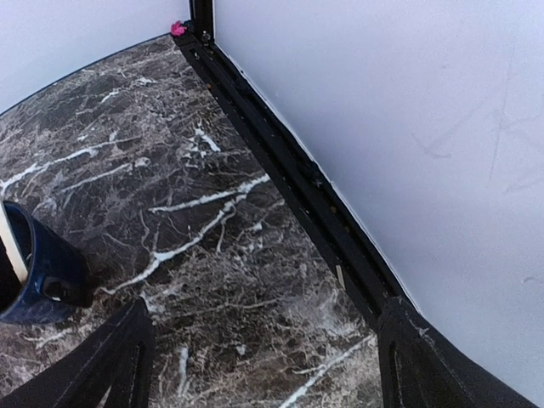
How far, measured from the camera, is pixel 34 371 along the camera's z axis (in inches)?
7.03

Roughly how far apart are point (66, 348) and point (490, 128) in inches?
14.19

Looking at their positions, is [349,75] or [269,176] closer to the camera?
[349,75]

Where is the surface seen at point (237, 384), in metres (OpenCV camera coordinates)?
(-0.021, 0.141, 0.199)

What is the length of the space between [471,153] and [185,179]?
242mm

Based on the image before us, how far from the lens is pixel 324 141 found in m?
0.310

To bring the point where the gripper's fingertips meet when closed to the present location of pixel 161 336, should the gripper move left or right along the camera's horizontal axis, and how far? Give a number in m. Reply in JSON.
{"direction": "left", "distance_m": 0.084}

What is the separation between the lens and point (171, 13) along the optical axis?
14.97 inches

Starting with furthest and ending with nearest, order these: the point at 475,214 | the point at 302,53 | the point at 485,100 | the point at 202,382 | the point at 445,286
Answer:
1. the point at 302,53
2. the point at 445,286
3. the point at 202,382
4. the point at 475,214
5. the point at 485,100

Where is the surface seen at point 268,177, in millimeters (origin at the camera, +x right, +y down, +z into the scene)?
(4, -27, 280)

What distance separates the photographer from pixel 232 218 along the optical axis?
259mm

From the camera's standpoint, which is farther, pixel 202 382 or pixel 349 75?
pixel 349 75

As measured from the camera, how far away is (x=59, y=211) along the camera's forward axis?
0.248 meters

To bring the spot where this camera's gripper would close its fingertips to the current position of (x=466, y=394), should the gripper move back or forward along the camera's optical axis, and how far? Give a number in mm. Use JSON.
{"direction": "back", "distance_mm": 45}

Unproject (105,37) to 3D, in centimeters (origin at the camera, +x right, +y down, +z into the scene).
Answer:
(-24.0, -25.4, 34.8)

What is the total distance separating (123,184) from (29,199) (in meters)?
0.122

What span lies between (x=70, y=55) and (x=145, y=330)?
448 mm

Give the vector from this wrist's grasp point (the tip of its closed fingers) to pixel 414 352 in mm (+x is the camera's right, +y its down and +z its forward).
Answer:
(34, 5, -24)

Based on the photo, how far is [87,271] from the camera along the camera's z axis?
22.7 centimetres

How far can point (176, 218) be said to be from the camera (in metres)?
0.255

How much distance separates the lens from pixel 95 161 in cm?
27.6

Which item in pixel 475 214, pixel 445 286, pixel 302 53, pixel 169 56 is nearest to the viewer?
pixel 475 214

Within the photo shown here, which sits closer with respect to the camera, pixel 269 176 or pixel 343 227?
pixel 269 176

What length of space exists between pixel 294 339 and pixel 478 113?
0.695ft

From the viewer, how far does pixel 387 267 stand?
292 mm

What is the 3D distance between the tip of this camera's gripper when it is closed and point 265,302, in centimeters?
15.7

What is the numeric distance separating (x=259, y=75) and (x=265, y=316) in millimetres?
303
